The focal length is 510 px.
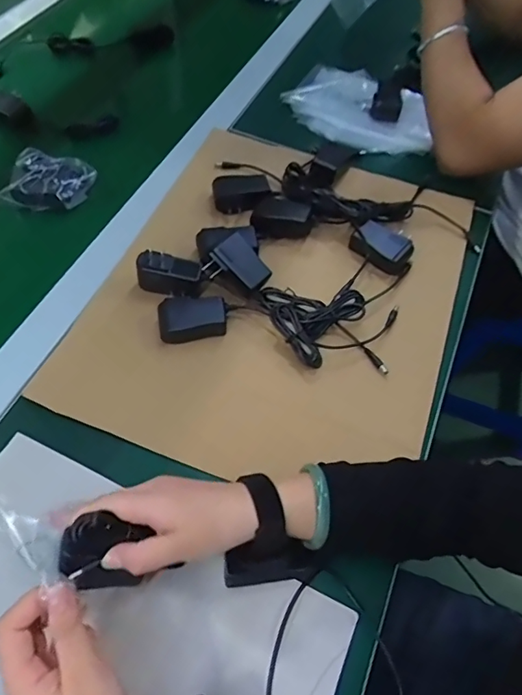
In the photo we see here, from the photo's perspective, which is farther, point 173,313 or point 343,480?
point 173,313

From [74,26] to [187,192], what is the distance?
2.434ft

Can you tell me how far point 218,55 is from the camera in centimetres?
128.3

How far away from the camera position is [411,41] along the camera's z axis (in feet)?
3.043

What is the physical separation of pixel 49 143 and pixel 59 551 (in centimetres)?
62.2

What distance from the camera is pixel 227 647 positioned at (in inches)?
16.34

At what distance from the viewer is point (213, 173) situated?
70.1cm

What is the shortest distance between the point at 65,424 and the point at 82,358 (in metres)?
0.076

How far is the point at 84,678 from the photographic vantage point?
1.041 ft

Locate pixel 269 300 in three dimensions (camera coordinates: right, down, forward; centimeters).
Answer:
(0.9, -5.3, 58.1)

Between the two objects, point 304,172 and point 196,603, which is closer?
point 196,603

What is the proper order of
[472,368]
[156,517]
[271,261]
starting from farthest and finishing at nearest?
[472,368]
[271,261]
[156,517]

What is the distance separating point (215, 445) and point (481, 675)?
0.351m

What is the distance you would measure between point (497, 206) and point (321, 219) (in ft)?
1.297

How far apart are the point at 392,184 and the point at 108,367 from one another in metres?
0.467

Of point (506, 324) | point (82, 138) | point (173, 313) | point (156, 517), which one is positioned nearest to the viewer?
point (156, 517)

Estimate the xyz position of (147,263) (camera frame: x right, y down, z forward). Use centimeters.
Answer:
(-12.5, -9.2, 56.3)

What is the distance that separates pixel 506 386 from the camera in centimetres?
138.9

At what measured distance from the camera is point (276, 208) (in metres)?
0.644

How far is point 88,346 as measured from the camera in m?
0.550

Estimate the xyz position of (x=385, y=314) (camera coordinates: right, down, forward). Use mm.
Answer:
(145, -39, 597)

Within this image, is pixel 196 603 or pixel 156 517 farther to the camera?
pixel 196 603

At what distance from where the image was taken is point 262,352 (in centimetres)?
56.1
